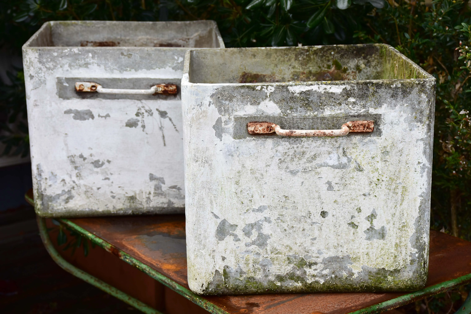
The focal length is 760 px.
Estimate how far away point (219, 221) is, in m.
1.233
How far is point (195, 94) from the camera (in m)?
1.176
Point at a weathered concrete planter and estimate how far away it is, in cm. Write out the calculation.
Position in the image: (306, 178)
Opposite edges: (185, 142), (428, 197)
Span in the image = √((428 - 185)² + (197 - 142)²) = 249 px
Actual span ≈ 40.0 cm
Distance = focal length · actual span / span in the image = 760 · 40.0 / 249 = 122.1 cm
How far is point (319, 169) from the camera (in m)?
1.208
